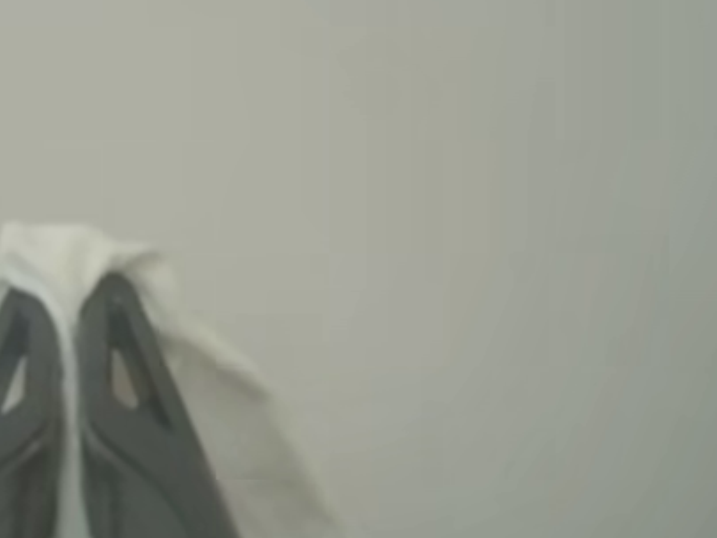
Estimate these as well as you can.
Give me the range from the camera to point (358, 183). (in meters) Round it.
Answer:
From where the picture was taken, point (358, 183) is about 0.40 meters away.
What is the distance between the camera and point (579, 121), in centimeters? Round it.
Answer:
Point (579, 121) sits 40 centimeters from the camera.
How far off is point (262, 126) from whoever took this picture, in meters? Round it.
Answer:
Looking through the camera, point (262, 126) is about 0.39 meters away.
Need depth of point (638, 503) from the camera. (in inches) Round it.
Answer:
Point (638, 503) lies at roughly 17 inches from the camera.
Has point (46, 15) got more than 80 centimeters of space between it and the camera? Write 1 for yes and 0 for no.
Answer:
0
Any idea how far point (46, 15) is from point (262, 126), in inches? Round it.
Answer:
The distance separating point (46, 15) and point (262, 126) is roughly 4 inches.
